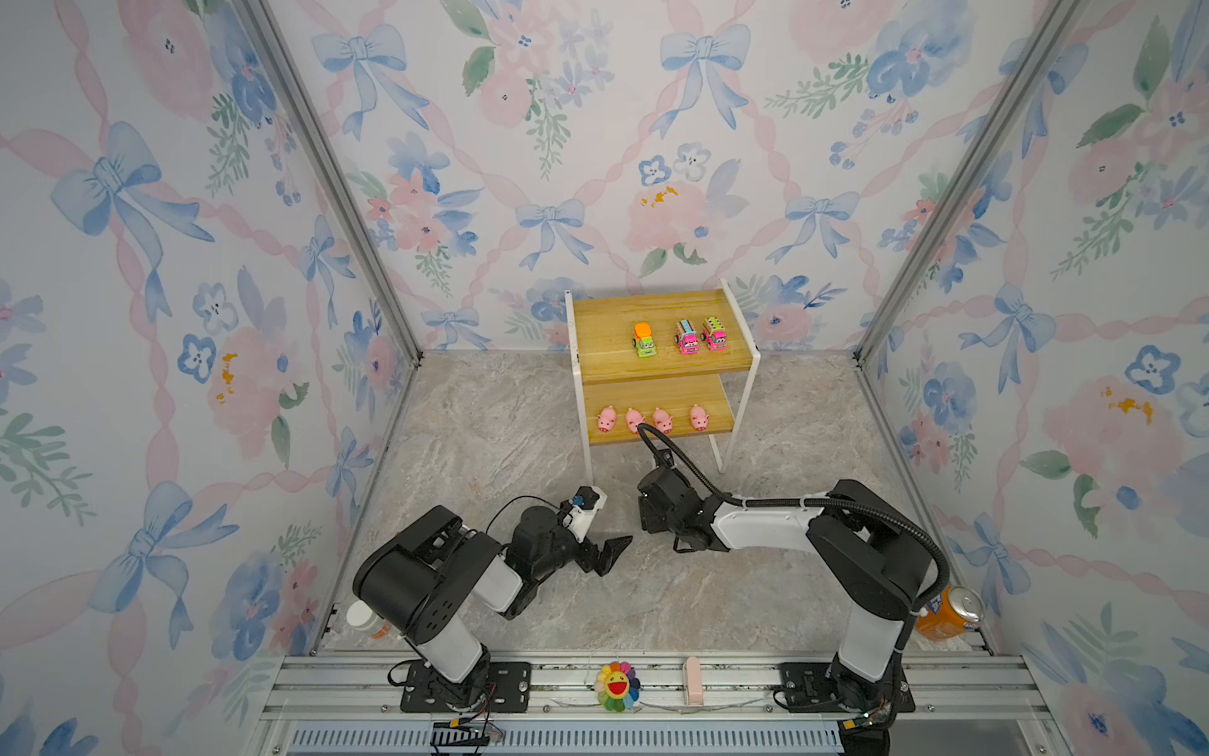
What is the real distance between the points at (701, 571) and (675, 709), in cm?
23.0
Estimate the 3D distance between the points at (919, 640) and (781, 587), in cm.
23.2
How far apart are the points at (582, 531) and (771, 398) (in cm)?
59.7
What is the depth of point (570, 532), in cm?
80.8
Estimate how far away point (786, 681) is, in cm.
76.0
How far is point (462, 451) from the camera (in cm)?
104.4
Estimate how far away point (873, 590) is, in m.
0.488
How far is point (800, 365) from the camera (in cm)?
120.0
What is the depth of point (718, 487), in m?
0.987
